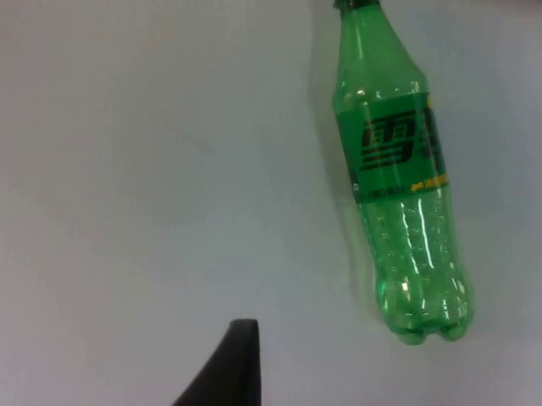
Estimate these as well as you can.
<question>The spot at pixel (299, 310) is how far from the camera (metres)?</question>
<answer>0.356 metres</answer>
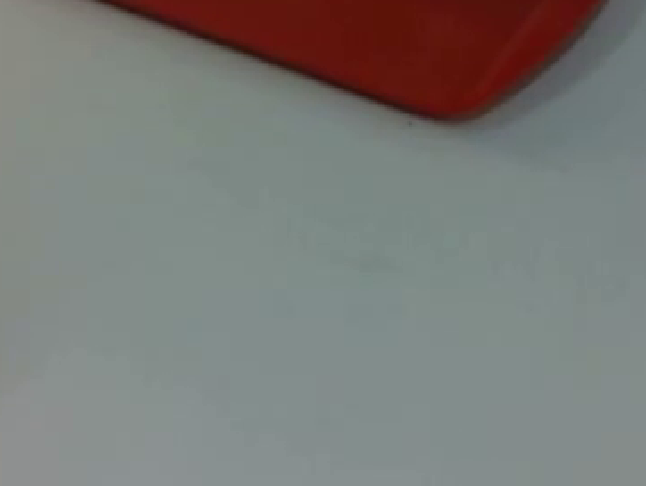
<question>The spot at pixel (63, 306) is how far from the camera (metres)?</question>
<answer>0.508 metres</answer>
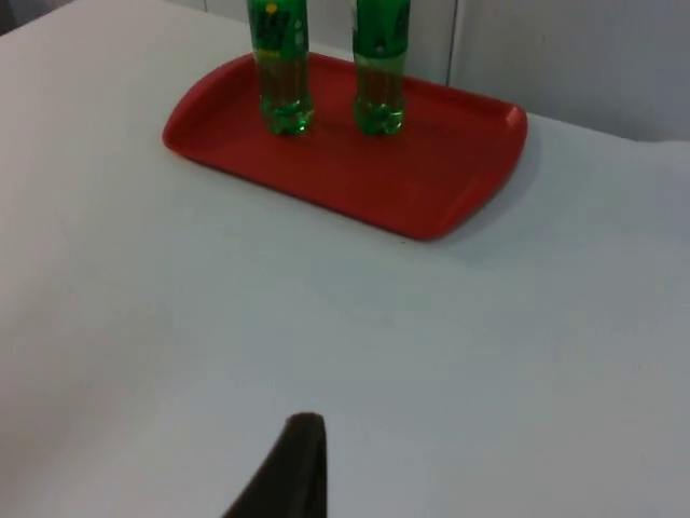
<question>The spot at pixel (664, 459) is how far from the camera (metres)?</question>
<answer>0.469 metres</answer>
